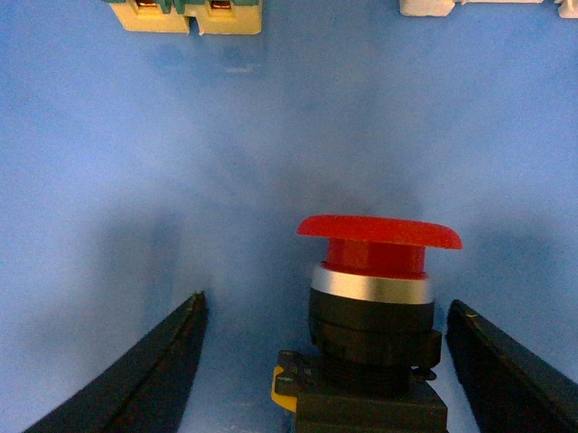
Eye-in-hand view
In the plane normal to the approach direction, the tool must move to align with the button located at (379,271) by 1.2 cm to the right and 1.7 cm up.
In the plane normal to the approach direction, the tool must move to align with the flat blue tray located at (135,162) by 5.7 cm to the left and 2.9 cm up.
The approach-axis offset between the TCP and the flat blue tray located at (135,162) is 3.0 cm.
